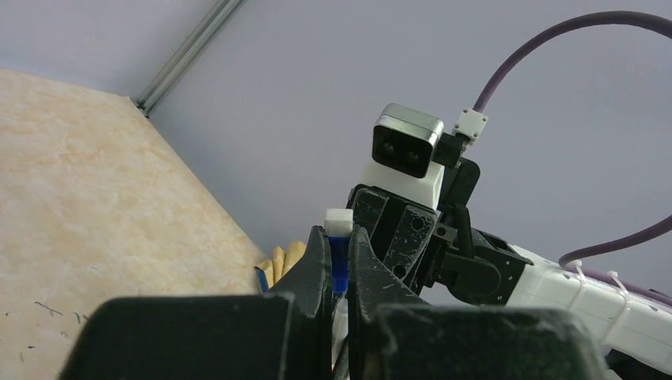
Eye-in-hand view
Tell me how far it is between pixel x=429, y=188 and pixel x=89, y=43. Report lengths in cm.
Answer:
64.6 centimetres.
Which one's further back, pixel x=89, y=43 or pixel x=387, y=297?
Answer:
Pixel x=89, y=43.
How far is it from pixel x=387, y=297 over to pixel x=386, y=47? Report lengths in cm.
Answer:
66.7 centimetres.
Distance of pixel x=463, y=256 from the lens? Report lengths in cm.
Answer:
29.6 centimetres.
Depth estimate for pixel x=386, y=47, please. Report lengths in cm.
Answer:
66.6 centimetres.
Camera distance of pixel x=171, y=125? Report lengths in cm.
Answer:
78.0 centimetres.
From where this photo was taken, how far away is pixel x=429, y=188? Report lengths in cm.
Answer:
24.0 centimetres.
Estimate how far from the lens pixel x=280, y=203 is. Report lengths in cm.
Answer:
73.8 centimetres.
